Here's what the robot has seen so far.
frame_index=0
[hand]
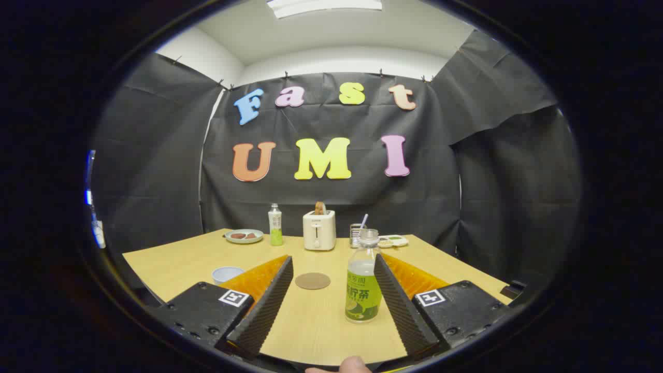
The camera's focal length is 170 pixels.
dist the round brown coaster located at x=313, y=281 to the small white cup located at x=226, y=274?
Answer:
~0.22 m
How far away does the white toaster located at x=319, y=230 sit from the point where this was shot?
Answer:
~0.64 m
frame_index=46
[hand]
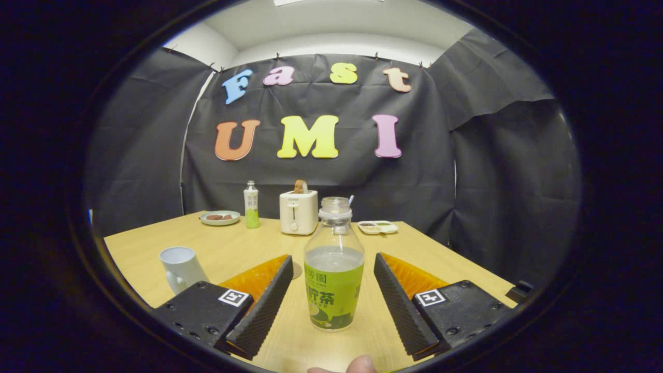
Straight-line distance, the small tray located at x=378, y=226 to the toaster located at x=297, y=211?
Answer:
~0.32 m
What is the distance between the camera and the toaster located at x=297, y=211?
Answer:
~0.57 m
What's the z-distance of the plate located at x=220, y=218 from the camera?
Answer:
~0.64 m
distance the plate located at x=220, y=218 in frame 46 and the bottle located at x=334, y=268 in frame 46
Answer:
~0.76 m
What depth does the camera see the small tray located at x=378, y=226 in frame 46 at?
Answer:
~0.65 m
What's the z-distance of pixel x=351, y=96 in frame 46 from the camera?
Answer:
~0.86 m
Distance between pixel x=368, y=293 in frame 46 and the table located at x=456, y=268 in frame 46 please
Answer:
~0.23 m
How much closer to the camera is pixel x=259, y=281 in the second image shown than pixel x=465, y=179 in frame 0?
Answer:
0.67 m
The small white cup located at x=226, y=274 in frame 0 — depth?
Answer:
~0.26 m
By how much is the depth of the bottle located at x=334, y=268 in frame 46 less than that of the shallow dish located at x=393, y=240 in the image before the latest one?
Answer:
0.57 m
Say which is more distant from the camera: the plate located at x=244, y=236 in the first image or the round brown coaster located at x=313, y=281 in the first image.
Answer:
the plate
